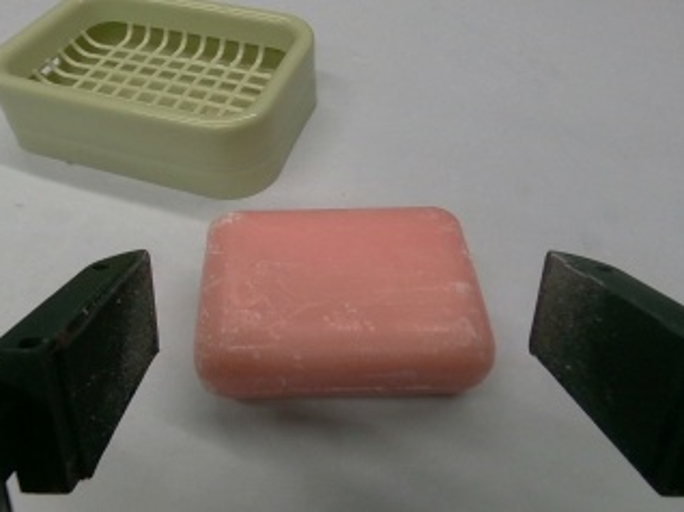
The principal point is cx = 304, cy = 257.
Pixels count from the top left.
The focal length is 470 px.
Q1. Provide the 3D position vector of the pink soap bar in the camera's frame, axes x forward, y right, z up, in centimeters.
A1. (11.8, 0.9, -1.3)

